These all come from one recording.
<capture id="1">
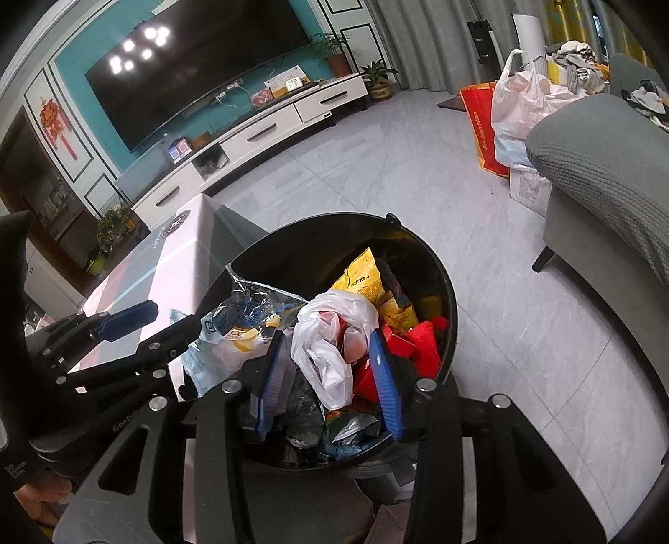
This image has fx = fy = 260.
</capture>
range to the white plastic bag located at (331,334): 18 cm
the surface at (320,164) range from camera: 134 cm
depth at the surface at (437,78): 155 cm
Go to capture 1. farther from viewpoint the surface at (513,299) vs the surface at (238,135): the surface at (238,135)
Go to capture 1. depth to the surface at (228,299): 22 cm
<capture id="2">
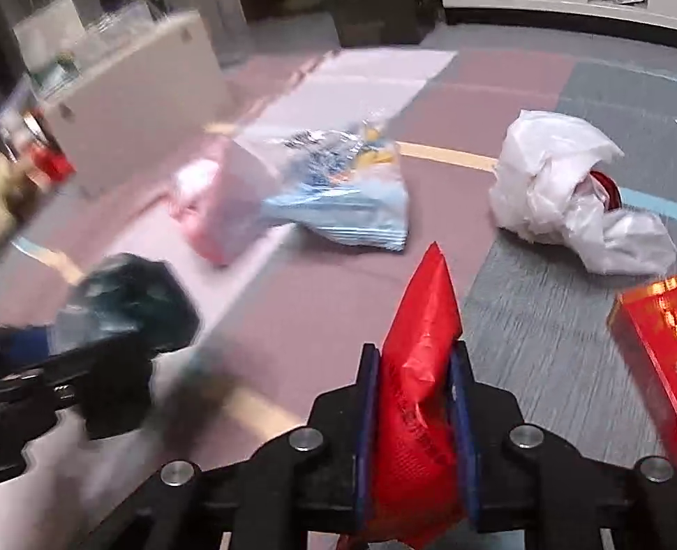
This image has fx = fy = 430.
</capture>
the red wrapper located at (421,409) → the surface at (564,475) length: 4 cm
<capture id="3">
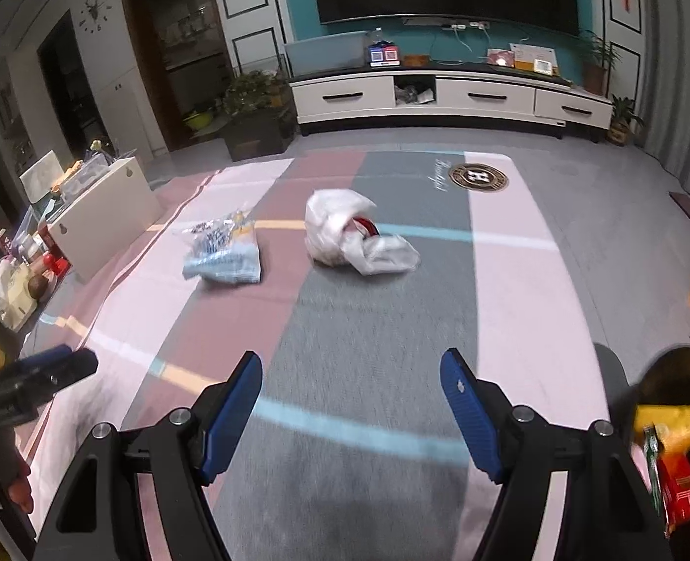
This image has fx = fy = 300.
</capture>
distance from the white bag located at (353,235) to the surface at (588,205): 121 cm
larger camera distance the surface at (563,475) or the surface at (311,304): the surface at (311,304)
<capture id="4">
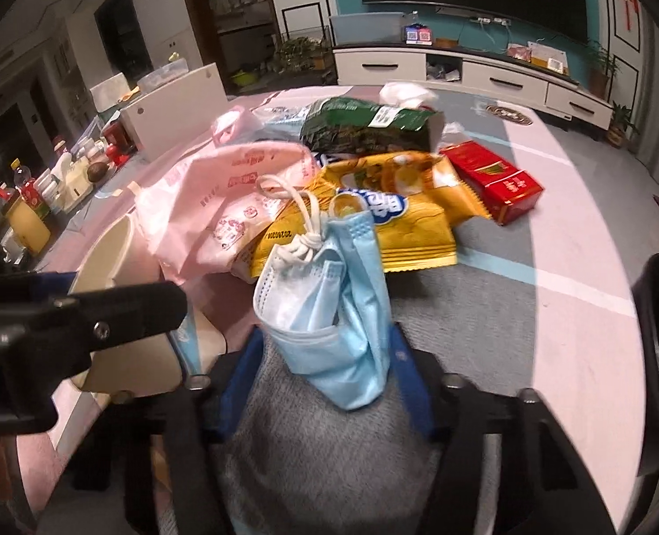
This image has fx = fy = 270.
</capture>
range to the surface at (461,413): 6 cm
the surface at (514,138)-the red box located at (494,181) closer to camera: the red box located at (494,181)
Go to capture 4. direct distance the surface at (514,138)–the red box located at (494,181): 17 cm
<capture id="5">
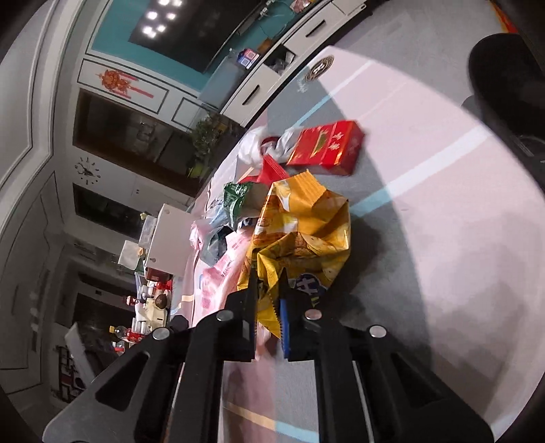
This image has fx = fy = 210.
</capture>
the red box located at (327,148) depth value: 21 cm
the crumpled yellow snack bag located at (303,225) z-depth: 15 cm
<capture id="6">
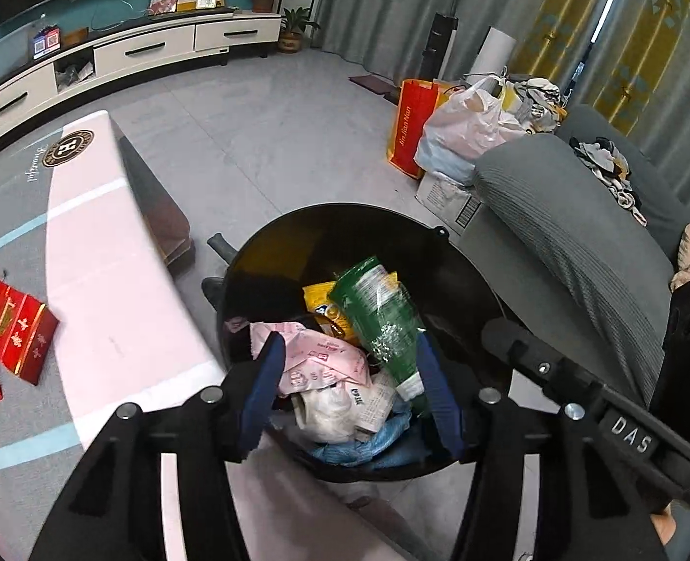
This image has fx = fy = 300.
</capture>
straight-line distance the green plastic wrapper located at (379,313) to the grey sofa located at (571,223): 46 cm
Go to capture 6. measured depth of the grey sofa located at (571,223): 44 cm
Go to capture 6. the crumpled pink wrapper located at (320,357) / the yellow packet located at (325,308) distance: 5 cm
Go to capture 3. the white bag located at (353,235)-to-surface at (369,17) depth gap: 102 cm
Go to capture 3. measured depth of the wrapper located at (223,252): 27 cm
